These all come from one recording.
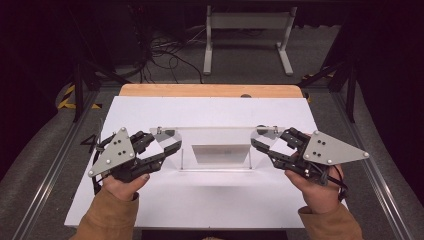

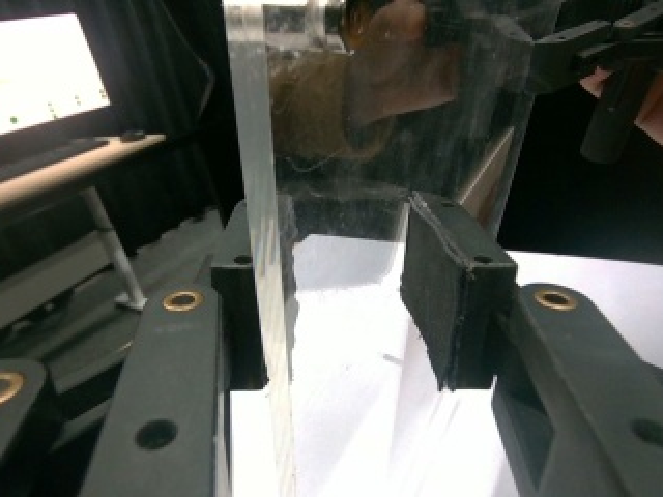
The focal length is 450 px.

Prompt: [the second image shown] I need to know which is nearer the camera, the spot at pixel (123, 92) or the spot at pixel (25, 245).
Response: The spot at pixel (25, 245).

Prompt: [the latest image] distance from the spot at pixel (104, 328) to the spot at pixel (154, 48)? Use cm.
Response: Close to 149cm.

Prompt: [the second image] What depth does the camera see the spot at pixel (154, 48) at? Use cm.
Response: Around 237cm.

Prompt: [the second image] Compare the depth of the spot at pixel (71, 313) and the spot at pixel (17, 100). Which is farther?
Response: The spot at pixel (71, 313) is farther.

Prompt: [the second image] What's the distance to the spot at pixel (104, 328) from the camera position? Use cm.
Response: 191cm.

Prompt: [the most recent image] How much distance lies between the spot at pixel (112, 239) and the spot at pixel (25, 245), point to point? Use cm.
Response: Best guess: 32cm.

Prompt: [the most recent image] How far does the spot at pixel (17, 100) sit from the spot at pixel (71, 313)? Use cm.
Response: 98cm

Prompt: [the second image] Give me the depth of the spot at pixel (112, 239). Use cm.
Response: About 180cm from the camera.

